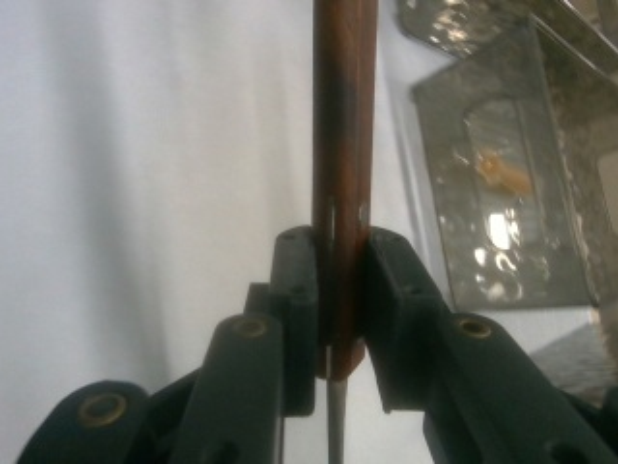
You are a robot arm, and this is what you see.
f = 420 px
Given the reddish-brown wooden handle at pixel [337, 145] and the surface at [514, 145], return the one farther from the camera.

surface at [514, 145]

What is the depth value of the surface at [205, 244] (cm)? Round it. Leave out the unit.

16

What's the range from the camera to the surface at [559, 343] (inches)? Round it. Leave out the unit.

14

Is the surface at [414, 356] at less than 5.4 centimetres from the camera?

no

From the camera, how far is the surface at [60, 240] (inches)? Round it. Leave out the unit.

5

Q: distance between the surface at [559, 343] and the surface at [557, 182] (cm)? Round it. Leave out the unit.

20

